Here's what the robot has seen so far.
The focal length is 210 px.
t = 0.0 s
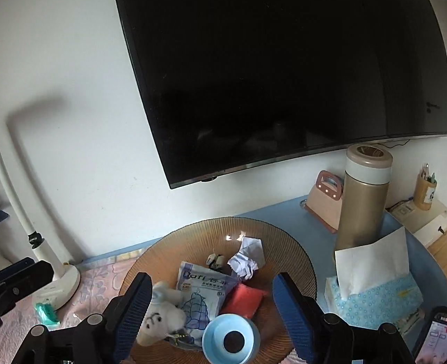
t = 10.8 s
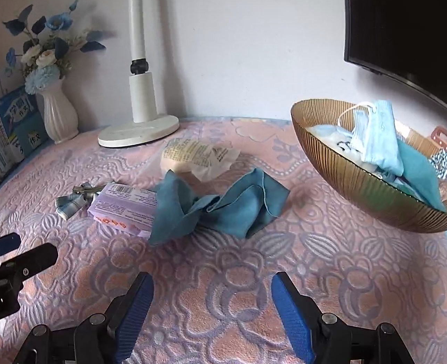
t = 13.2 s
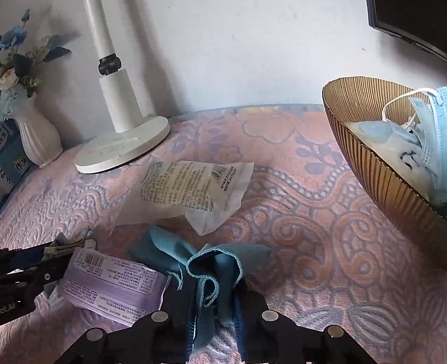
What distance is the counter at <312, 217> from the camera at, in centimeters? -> 15.3
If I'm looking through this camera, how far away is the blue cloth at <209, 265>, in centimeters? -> 10.5
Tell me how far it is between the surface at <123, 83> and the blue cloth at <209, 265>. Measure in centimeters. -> 30.0
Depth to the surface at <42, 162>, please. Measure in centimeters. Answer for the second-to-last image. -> 32.6
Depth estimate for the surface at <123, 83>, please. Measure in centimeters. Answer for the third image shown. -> 28.0
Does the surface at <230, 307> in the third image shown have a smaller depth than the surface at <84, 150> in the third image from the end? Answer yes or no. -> Yes
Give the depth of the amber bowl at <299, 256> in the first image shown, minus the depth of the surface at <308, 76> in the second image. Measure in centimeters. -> -12.1
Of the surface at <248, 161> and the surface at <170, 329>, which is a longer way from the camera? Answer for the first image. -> surface at <248, 161>
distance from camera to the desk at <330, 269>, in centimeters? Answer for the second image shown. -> 14.7
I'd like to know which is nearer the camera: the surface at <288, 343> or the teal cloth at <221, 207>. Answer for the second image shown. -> surface at <288, 343>
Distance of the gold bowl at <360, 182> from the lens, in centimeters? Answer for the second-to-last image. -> 14.4
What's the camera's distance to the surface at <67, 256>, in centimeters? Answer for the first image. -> 44.1
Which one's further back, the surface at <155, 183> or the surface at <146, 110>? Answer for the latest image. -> surface at <146, 110>
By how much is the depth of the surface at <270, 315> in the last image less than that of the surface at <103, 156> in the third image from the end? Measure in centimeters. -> 31.0
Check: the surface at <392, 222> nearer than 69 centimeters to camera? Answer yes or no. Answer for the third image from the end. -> Yes
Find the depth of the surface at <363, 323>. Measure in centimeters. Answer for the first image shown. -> 17.8
